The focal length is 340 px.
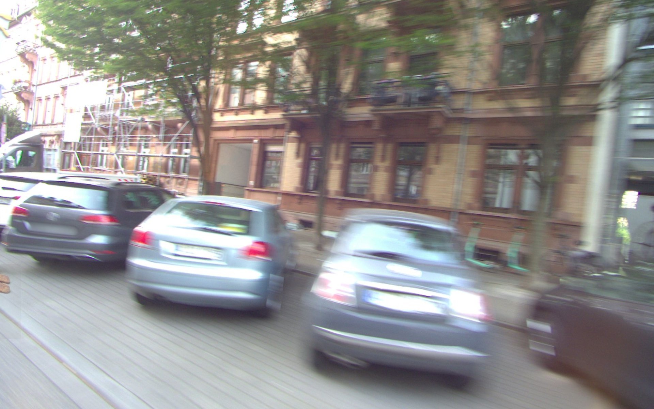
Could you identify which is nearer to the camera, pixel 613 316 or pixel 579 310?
pixel 613 316

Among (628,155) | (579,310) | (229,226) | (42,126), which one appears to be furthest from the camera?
(42,126)

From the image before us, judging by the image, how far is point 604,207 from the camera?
9008mm

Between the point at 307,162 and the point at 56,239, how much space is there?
33.8 ft

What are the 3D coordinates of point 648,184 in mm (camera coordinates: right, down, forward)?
(8396, -733, 8834)

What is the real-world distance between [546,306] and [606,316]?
0.85 meters

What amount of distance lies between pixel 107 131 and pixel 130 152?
4.70m

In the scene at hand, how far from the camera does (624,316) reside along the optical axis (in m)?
2.83

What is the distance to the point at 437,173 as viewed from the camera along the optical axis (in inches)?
442

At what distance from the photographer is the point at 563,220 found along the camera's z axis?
9460 millimetres

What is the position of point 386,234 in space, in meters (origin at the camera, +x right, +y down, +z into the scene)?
(0.54, 0.19, 3.12)

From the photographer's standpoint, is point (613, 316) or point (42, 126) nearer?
point (613, 316)

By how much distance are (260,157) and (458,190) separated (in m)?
9.18

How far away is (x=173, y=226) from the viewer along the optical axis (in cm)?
392

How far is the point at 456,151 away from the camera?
10.9 meters

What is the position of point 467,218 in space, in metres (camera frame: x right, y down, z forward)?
(4.47, 0.15, 10.81)

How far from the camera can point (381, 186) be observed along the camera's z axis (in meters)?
12.3

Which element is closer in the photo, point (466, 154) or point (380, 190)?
point (466, 154)

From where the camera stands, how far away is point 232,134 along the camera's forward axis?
16773 millimetres

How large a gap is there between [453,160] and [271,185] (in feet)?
30.4

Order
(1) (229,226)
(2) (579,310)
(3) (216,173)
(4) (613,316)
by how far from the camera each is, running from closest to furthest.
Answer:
(4) (613,316) → (2) (579,310) → (1) (229,226) → (3) (216,173)

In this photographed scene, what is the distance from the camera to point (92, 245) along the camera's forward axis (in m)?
4.87

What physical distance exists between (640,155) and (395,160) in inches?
264
